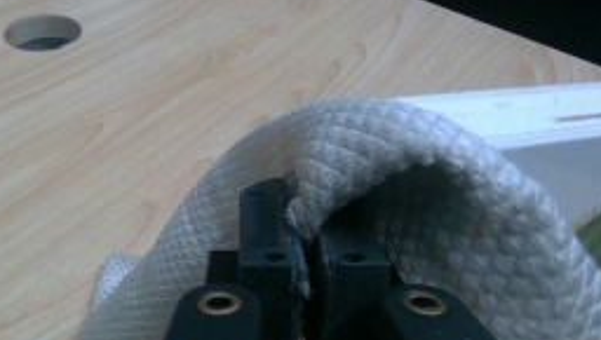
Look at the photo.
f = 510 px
Q: Tell me the distance between the camera and pixel column 233, row 296. Give it in centimeters.
A: 7.2
Q: If I'm looking through this camera, how far away is pixel column 102, row 97 in centimeters?
A: 28.8
Q: what depth is pixel column 90, row 43 at
Give it in centimeters.
A: 32.8
Q: I need to know: is pixel column 585, row 109 nearer the camera than pixel column 430, row 71 is? Yes or no?
A: yes
Q: pixel column 139, row 230 further from lens than pixel column 585, row 317
Yes or no?
A: yes
Q: Measure pixel column 585, row 109 to pixel column 430, row 71, straight line. Give it in centimeters.
A: 26.7
